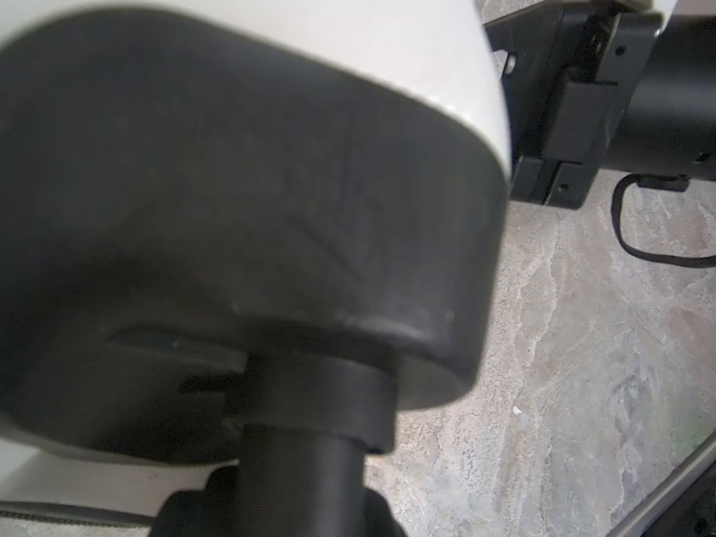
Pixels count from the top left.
depth reading for pixel (464, 416) (centimeters): 31.6
pixel (603, 536) z-depth (centimeters): 33.6
camera-to-pixel (610, 14) distance (centimeters): 19.0
pixel (559, 91) camera distance (centimeters): 18.8
lens-to-pixel (550, 511) distance (centimeters): 32.2
camera-to-pixel (569, 191) distance (centimeters): 20.0
